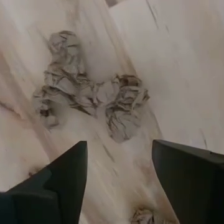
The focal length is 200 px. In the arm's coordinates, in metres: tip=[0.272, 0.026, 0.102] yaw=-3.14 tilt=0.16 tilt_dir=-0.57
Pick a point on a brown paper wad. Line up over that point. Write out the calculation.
Brown paper wad: pixel (89, 94)
Going straight down, the gripper lands at: (124, 103)
Gap right in the picture ≈ -0.036 m
Gap up in the picture ≈ 0.010 m
Picture right, in the arm's axes = (cos(yaw), sin(yaw)) = (cos(-3.14), sin(-3.14)) = (-1.000, -0.002)
Picture up, in the arm's axes = (-sin(yaw), cos(yaw)) = (0.002, -1.000)
Move = gap right × picture right + gap up × picture up = -0.036 × (-1.000, -0.002) + 0.010 × (0.002, -1.000) = (0.036, -0.010) m
Target = tip + move = (0.272, 0.026) + (0.036, -0.010) = (0.308, 0.016) m
Length of the move = √(0.036² + (-0.010)²) = 0.037 m
Lined up already (within 0.02 m)? 0.037 ≥ 0.02, so no
